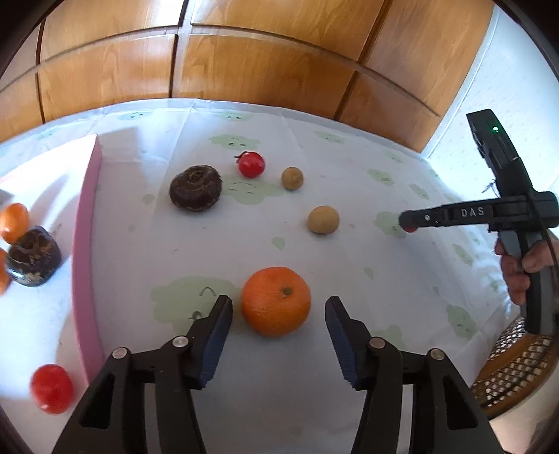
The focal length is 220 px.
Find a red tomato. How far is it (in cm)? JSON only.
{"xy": [251, 163], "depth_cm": 20.1}
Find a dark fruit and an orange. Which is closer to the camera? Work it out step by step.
Dark fruit: at (195, 189), depth: about 14.9 cm
Orange: at (276, 295), depth: about 10.4 cm
Compare the depths: 10.4 < 14.9
Answer: orange
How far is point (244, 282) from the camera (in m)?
0.139
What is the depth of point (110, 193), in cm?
14.6
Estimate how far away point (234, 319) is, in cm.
12.1
